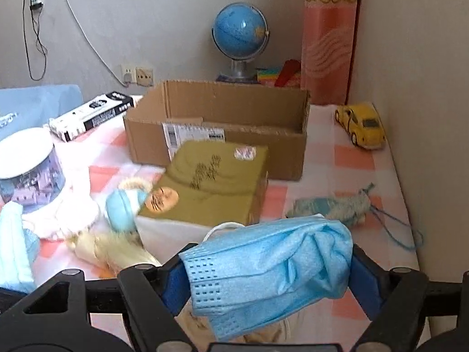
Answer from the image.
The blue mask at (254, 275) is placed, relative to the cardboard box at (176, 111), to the right in this shot.
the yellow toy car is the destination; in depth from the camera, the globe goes closer
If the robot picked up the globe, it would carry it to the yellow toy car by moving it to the right in the frame.
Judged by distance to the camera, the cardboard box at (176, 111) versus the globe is closer.
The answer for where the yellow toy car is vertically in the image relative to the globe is down.
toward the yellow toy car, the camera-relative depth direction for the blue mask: farther
